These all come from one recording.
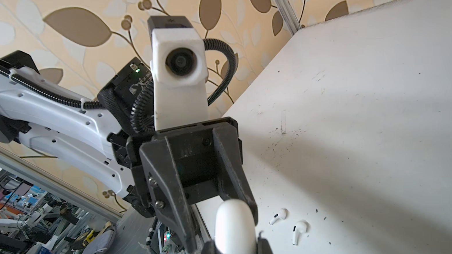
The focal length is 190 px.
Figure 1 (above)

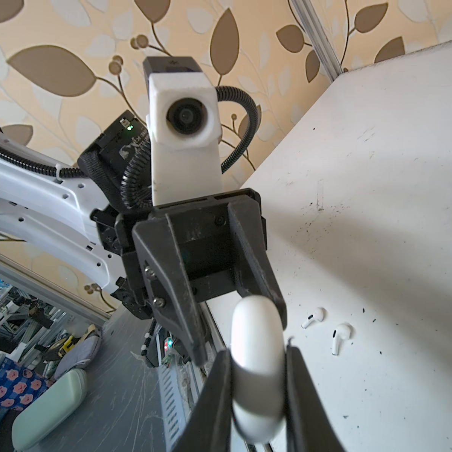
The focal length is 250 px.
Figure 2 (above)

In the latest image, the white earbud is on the right.
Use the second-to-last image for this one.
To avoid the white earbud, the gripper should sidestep left.
